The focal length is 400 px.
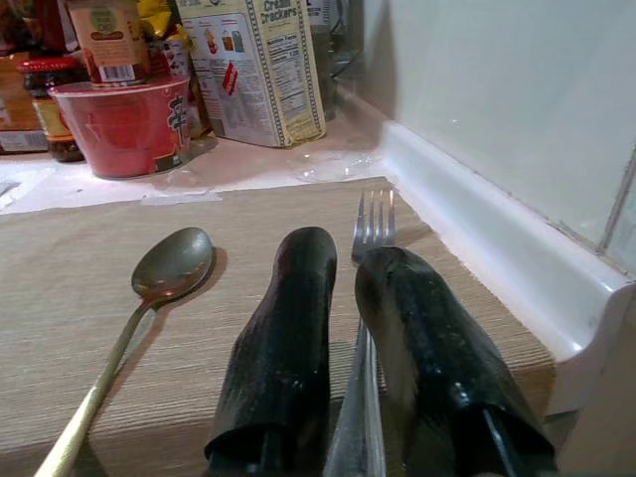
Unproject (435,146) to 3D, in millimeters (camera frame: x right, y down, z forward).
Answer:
(94, -70, 319)

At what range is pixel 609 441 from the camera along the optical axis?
0.208 metres

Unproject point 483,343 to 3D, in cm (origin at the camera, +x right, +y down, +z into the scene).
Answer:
(2.7, 1.8, 6.5)

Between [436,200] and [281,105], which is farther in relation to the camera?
[281,105]

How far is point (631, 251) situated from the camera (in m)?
0.156

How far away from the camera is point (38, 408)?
16.1 centimetres

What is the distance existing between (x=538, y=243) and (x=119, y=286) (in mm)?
229

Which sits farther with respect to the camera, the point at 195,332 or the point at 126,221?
the point at 126,221

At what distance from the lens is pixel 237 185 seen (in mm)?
374

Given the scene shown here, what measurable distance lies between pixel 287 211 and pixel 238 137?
0.232m

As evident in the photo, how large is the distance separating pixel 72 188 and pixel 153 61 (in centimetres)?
19.1

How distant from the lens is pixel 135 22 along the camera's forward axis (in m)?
0.406

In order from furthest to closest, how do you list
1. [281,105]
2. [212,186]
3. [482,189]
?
[281,105]
[212,186]
[482,189]

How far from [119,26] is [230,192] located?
198mm

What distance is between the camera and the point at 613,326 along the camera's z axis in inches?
6.39

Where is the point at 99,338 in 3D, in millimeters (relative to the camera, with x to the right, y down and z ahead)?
(-107, 51, 195)

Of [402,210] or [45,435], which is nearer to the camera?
[45,435]

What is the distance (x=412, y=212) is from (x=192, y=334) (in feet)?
0.576

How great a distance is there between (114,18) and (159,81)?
0.215 feet

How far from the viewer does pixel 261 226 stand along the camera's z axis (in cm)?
29.1

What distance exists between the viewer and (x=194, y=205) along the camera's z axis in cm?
33.4

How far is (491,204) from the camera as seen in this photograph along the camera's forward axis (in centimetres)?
23.4

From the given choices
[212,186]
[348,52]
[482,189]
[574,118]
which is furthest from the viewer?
[348,52]
